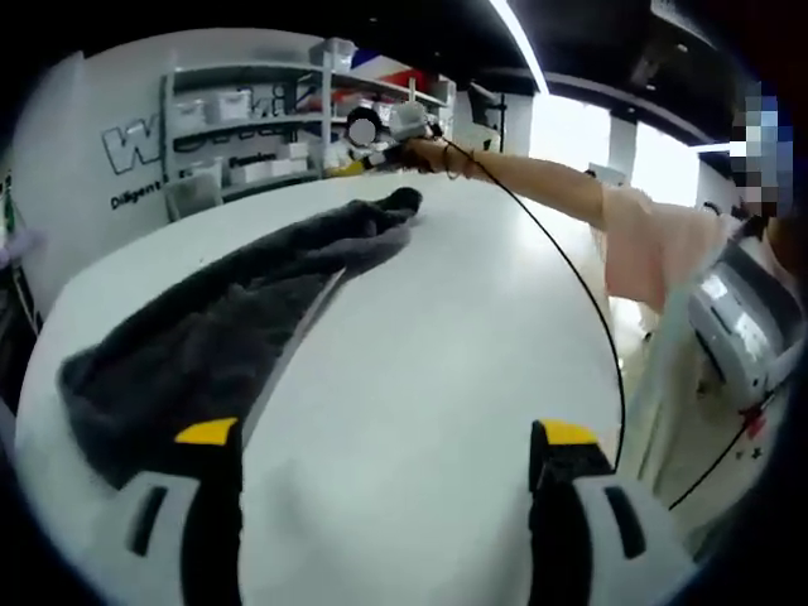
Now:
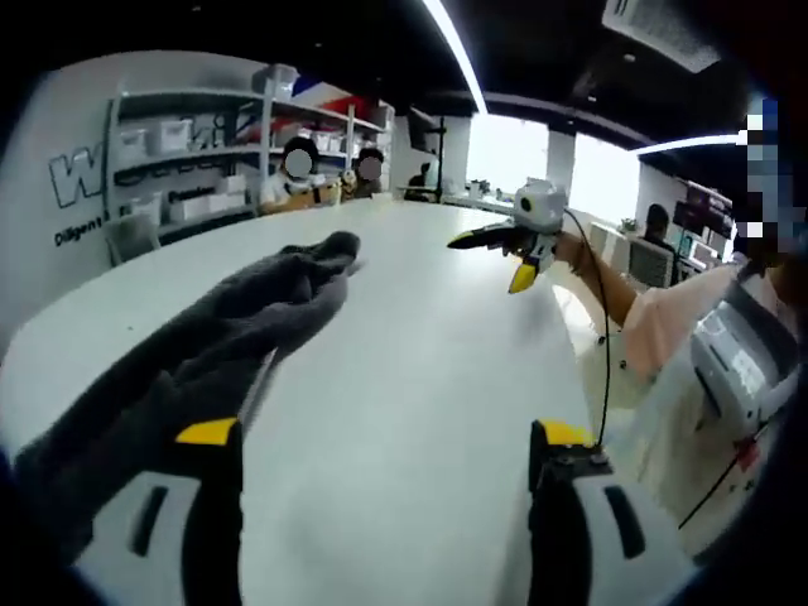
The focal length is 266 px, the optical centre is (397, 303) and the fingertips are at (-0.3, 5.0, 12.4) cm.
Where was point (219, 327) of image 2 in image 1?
[291, 254]
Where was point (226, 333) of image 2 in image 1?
[297, 259]
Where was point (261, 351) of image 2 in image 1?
[331, 269]
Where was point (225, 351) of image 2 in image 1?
[297, 270]
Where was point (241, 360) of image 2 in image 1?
[313, 274]
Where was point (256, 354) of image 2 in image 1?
[326, 271]
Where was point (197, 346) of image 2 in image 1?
[270, 268]
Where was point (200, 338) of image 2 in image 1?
[272, 262]
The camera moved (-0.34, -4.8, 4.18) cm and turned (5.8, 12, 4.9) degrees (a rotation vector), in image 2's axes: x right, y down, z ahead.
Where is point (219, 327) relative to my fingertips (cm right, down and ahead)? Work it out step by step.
Same point in image 1: (291, 254)
Lens distortion: too large to triangulate
Depth by eye ~ 26.8 cm
Right of the camera ~ -21.5 cm
Down from the camera ~ 2.9 cm
Offset = (right, down, depth) - fingertips = (-21.5, 2.9, 26.8) - (-0.3, 5.0, 12.4) = (-21.2, -2.1, 14.4) cm
Is that point where the fingertips would close? no
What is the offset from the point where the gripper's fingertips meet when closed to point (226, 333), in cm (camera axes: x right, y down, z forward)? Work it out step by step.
Same point in image 1: (297, 259)
Lens distortion: too large to triangulate
Depth by eye ~ 26.2 cm
Right of the camera ~ -19.8 cm
Down from the camera ~ 3.5 cm
Offset = (right, down, depth) - fingertips = (-19.8, 3.5, 26.2) - (-0.3, 5.0, 12.4) = (-19.5, -1.5, 13.8) cm
Is that point where the fingertips would close? no
